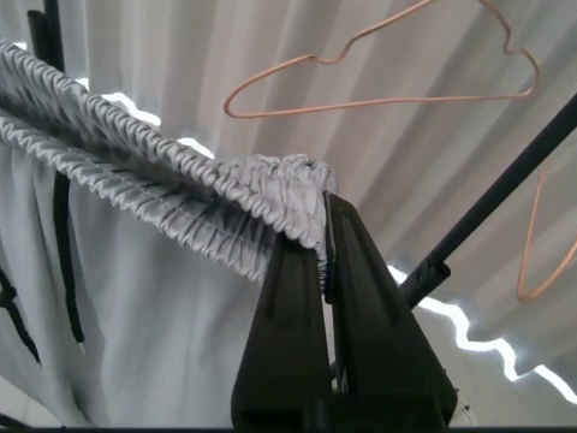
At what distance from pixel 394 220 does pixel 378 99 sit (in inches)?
15.80

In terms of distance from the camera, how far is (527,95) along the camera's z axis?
90.3 centimetres

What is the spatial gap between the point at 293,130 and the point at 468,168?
0.576 m

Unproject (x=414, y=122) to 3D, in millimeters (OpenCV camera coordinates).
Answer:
(351, -265, 1079)

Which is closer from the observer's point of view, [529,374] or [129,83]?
[529,374]

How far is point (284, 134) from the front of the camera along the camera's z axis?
53.49 inches

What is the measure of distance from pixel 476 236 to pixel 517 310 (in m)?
0.306

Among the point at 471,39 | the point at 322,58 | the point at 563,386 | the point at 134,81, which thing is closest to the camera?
the point at 471,39

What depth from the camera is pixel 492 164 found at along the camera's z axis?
1.049 m

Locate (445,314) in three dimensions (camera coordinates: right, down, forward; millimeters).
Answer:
(574, 359, 1410)

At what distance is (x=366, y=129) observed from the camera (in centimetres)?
119.0

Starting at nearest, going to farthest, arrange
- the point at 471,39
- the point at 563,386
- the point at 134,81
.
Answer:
the point at 471,39, the point at 563,386, the point at 134,81

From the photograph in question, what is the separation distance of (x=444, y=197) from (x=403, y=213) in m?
0.136

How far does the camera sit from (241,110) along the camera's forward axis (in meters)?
1.371

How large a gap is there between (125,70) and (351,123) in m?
0.981

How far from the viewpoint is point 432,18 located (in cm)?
92.7

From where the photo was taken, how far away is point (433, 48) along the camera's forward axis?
3.154ft

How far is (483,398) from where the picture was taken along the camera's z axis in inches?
48.89

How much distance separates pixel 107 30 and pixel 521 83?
1423mm

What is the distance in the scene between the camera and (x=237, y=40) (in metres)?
1.233

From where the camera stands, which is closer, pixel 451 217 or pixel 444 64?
pixel 444 64

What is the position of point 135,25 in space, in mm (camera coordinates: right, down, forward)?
(-567, -705, 1400)

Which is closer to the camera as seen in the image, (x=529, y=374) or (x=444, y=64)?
(x=444, y=64)
